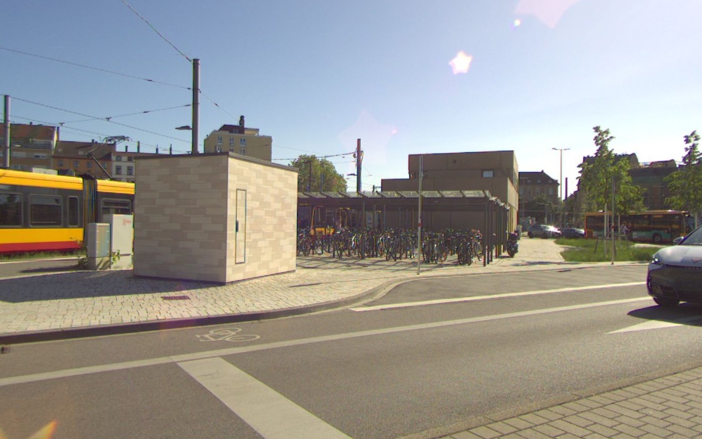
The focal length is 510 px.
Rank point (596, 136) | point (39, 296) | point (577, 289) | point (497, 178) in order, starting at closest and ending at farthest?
point (39, 296)
point (577, 289)
point (596, 136)
point (497, 178)

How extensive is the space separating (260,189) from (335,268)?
3461mm

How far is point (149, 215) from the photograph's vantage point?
11.8 metres

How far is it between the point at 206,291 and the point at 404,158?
40.0 meters

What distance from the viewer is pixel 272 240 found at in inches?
527

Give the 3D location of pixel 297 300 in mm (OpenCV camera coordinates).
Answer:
(-947, 1345, 8809)

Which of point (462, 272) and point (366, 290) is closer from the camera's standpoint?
point (366, 290)

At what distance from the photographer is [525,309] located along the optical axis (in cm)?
860

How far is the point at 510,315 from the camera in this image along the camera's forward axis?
8.33m

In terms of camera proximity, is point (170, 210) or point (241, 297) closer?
point (241, 297)

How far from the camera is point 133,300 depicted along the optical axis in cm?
842

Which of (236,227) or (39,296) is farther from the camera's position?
(236,227)

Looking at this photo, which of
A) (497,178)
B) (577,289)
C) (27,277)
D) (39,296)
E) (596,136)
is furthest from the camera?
(497,178)

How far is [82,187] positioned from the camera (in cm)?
2118

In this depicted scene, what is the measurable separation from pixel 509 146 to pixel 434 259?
29260 mm

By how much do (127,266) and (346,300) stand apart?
275 inches

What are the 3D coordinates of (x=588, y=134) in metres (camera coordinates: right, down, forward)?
(11.14, -3.86, 25.39)

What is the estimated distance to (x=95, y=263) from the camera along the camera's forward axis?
42.6ft

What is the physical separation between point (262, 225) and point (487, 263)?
27.4 feet

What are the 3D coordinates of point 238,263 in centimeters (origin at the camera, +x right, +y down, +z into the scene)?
(-266, 100, 1175)

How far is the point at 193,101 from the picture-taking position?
18136 mm

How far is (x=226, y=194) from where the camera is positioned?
11.3m

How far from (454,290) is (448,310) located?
8.48 ft
